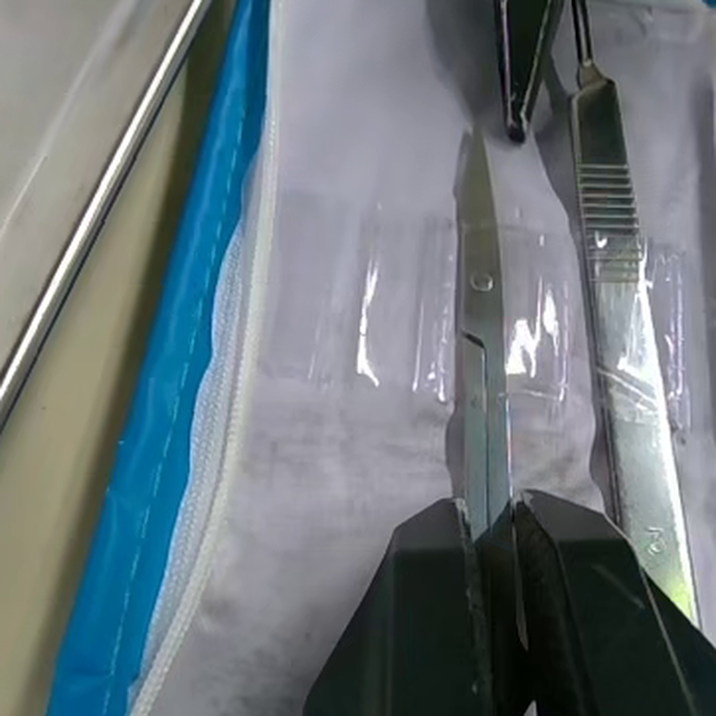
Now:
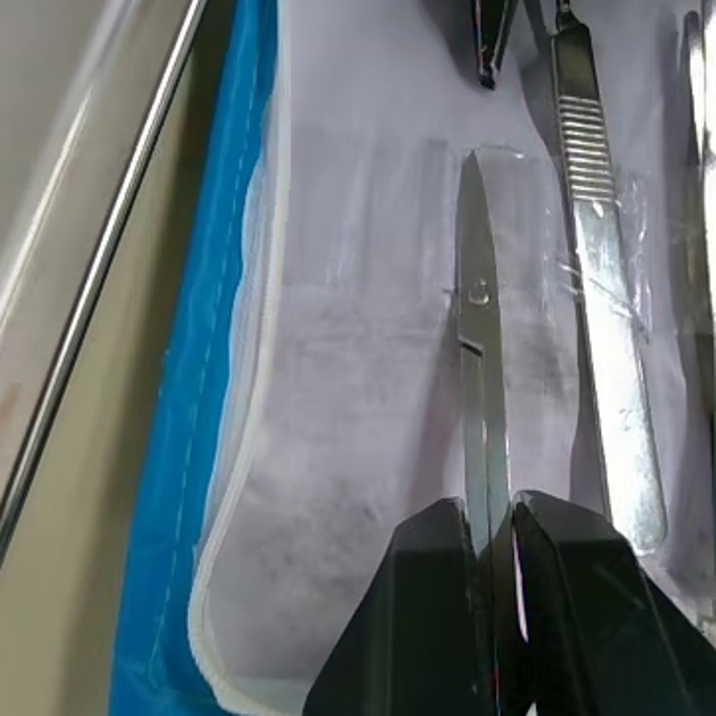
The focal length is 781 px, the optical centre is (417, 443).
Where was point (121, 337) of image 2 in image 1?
[71, 423]
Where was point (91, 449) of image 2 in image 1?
[25, 555]
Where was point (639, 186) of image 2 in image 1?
[673, 261]
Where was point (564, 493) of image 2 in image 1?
hidden
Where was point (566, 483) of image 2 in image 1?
hidden
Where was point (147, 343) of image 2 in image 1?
[100, 430]
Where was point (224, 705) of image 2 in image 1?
out of view
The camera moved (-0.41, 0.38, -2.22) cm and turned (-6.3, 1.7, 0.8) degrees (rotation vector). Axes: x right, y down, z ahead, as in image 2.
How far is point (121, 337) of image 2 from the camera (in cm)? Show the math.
Same point in image 1: (71, 423)
Lens distortion: small
Corrected for the turn = (71, 423) rotated by (6.3, -1.7, -0.8) degrees = (39, 341)
Disparity in x = 39 - 121 = -82 px
Pixels from centre = 39 - 417 = -378 px
Depth = (focal length × move right - pixels from centre × move ahead) / disparity = (781 × (-0.41) - (-378) × (-2.22)) / (-82) = (-320.21 - 839.16) / (-82) = -1159.37 / (-82) = 14.1 cm
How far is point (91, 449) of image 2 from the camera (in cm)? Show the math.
Same point in image 1: (25, 555)
Lens distortion: small
Corrected for the turn = (25, 555) rotated by (6.3, -1.7, -0.8) degrees = (1, 475)
Disparity in x = 1 - 91 = -90 px
Pixels from centre = 1 - 417 = -416 px
Depth = (focal length × move right - pixels from centre × move ahead) / disparity = (781 × (-0.41) - (-416) × (-2.22)) / (-90) = (-320.21 - 923.52) / (-90) = -1243.73 / (-90) = 13.8 cm
